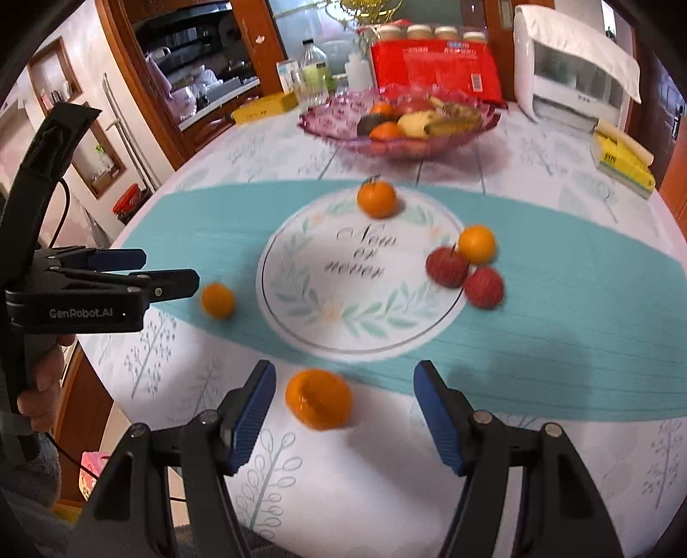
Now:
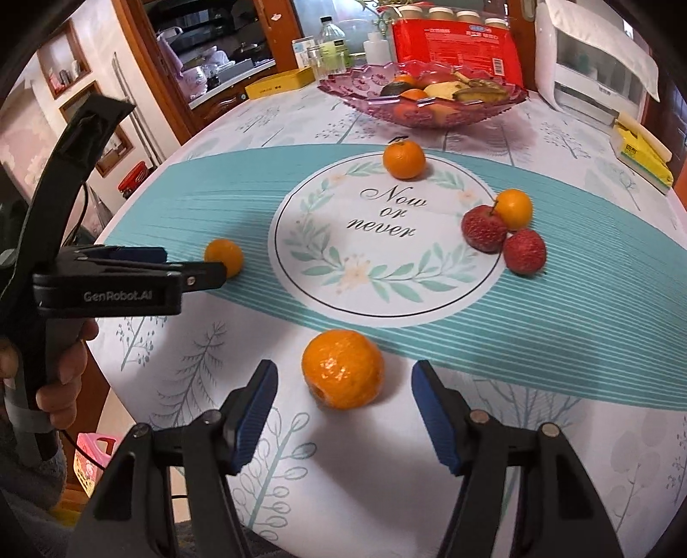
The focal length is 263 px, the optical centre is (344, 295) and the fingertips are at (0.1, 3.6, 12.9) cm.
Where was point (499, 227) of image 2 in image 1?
[459, 266]
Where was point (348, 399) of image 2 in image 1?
[327, 421]
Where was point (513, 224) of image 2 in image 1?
[475, 260]
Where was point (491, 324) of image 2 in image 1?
[450, 355]
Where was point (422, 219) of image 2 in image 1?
[392, 258]
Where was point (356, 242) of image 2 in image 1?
[332, 284]
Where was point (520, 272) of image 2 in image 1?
[479, 306]
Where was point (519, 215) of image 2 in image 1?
[481, 252]
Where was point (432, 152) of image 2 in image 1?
[405, 184]
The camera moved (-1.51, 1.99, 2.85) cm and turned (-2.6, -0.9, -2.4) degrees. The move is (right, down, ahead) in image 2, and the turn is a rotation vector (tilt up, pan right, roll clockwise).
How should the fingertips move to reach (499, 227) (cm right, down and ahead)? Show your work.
In image 1: (459, 266)
Lens distortion: too large to triangulate
Estimated depth ≈ 14.9 cm
Right of the camera ≈ 10.3 cm
Down from the camera ≈ -4.5 cm
Offset = (right, down, depth) − fingertips = (10.3, -4.5, 14.9) − (0.1, 3.6, 12.9) = (10.2, -8.1, 2.0) cm
Between the fingers? no
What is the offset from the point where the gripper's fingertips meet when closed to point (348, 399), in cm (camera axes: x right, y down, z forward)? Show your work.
In image 1: (327, 421)
Lens distortion: too large to triangulate
Estimated depth ≈ 11.1 cm
Right of the camera ≈ 0.2 cm
Down from the camera ≈ 4.7 cm
Offset = (right, down, depth) − fingertips = (0.2, 4.7, 11.1) − (0.1, 3.6, 12.9) = (0.1, 1.1, -1.8) cm
Between the fingers? yes
